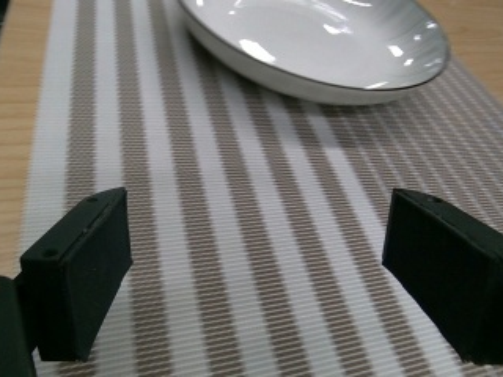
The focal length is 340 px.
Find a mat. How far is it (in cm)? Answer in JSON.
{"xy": [225, 181], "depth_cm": 15.6}
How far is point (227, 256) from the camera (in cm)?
13.4
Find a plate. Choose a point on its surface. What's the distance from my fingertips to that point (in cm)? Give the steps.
Where the fingertips would meet: at (257, 211), depth ≈ 11.4 cm
Plate: at (319, 43), depth ≈ 24.7 cm
Forward = object depth - fingertip depth = 24.7 - 11.4 = 13.3 cm
Right of the fingertips ≈ 5.7 cm
Down from the fingertips ≈ -11.3 cm
Distance = √(forward² + right² + down²) = √(13.3² + 5.7² + (-11.3)²) = 18.4 cm
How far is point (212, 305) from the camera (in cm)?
12.2
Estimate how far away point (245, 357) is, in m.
0.113
